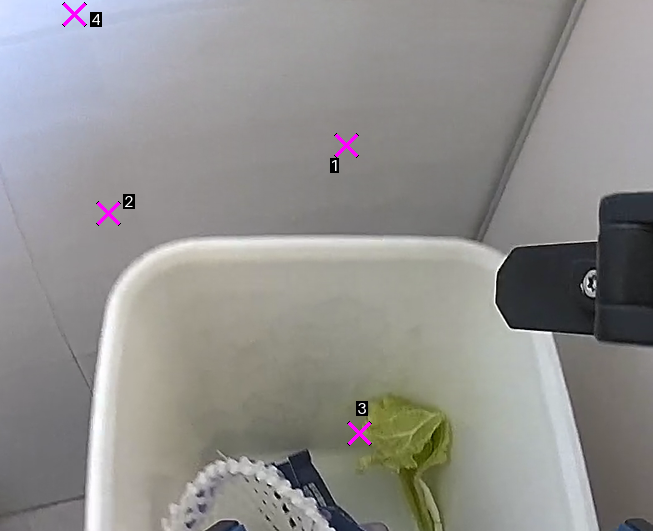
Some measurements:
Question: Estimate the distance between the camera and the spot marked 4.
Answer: Roughly 11.2 inches from the viewpoint.

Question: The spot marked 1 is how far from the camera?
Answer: I'd say 16.0 inches.

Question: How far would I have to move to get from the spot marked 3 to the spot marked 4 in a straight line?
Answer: 12.9 inches

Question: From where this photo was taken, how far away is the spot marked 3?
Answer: I'd say 16.8 inches.

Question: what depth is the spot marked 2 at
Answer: That's 15.3 inches.

